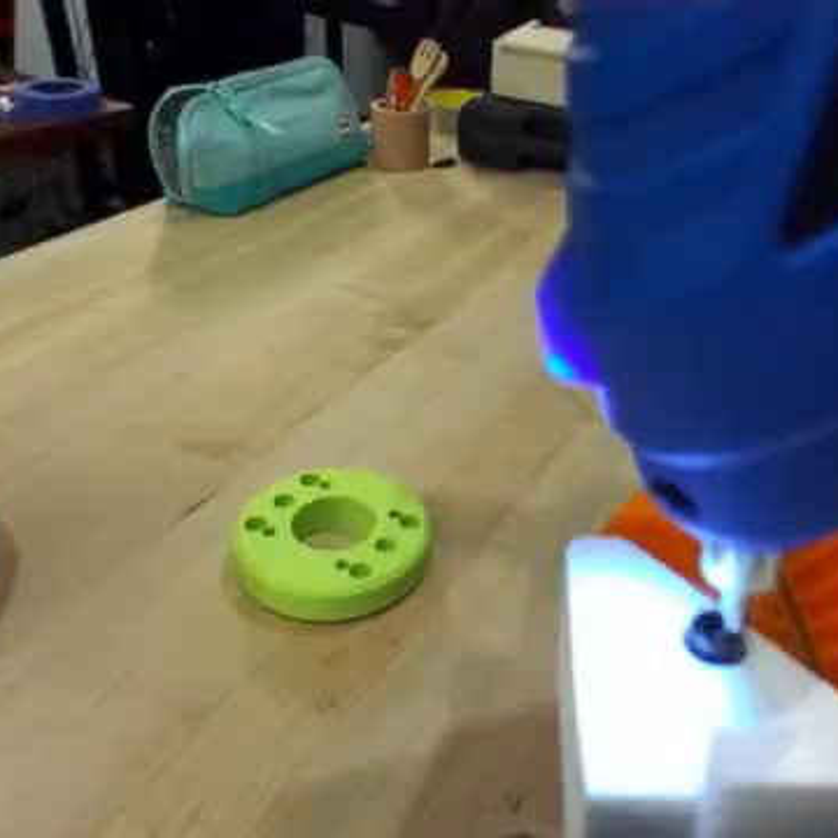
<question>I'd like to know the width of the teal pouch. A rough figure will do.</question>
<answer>About 11 centimeters.</answer>
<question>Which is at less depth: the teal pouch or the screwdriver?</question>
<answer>The screwdriver.</answer>
